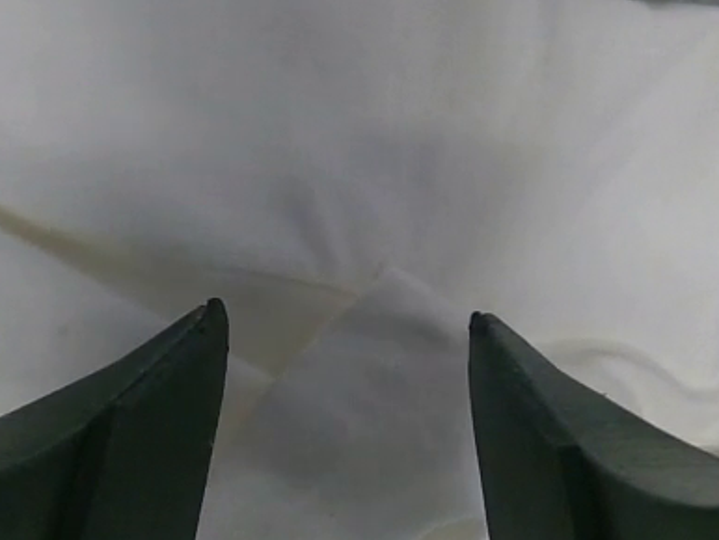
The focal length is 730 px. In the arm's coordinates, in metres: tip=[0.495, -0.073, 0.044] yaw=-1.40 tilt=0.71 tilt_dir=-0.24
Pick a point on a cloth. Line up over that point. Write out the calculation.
Cloth: at (136, 90)
Going straight down, the gripper lands at: (315, 288)
Error right in the image: about -0.038 m
Error up in the image: about 0.047 m
Image right, in the arm's axes = (cos(yaw), sin(yaw)) = (cos(-1.40), sin(-1.40)) = (0.170, -0.985)
Image up, in the arm's axes = (-sin(yaw), cos(yaw)) = (0.985, 0.170)
Move = error right * image right + error up * image up = -0.038 * (0.170, -0.985) + 0.047 * (0.985, 0.170) = (0.040, 0.045) m
Goal = tip + move = (0.495, -0.073) + (0.040, 0.045) = (0.535, -0.028) m
Distance to move = sqrt(0.040^2 + 0.045^2) = 0.060 m
Lined up to begin with (within 0.02 m)? 0.060 >= 0.02, so no
